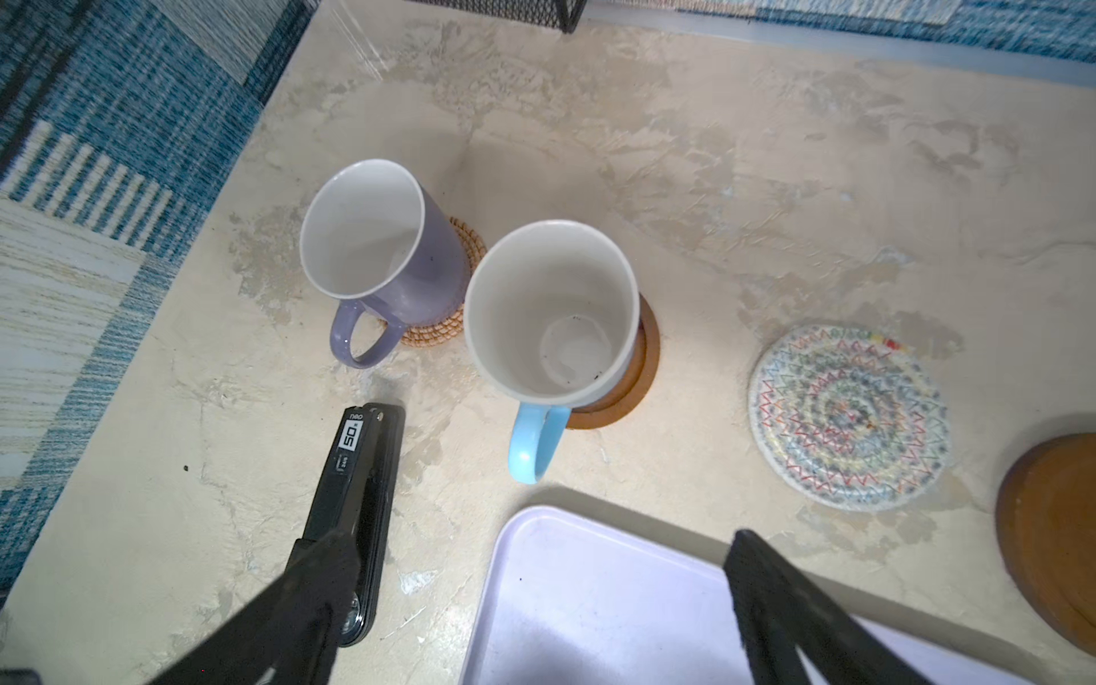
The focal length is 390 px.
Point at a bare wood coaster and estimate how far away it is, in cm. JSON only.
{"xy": [618, 403], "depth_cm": 26.1}
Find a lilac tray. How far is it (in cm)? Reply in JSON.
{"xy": [599, 607], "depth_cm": 24.4}
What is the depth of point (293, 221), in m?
0.373
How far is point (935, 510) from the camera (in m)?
0.221
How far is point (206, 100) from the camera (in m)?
0.430
